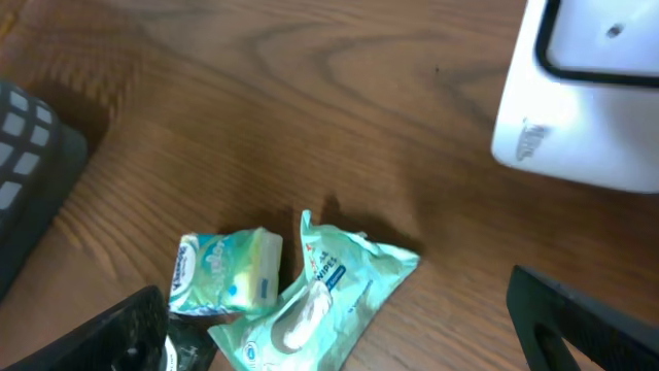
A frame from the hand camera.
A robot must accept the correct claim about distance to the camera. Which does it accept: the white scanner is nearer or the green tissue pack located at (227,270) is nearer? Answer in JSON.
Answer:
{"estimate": "the white scanner is nearer"}
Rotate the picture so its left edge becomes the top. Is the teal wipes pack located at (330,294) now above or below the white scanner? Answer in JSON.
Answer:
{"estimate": "above"}
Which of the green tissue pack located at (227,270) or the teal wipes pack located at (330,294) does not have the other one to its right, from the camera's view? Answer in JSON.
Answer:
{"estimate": "the teal wipes pack"}
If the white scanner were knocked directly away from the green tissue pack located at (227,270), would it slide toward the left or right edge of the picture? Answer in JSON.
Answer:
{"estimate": "right"}
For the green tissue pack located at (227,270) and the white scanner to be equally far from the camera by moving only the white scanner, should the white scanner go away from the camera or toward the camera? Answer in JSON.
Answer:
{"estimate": "away from the camera"}
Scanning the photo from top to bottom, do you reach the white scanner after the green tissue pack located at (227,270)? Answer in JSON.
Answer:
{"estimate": "no"}
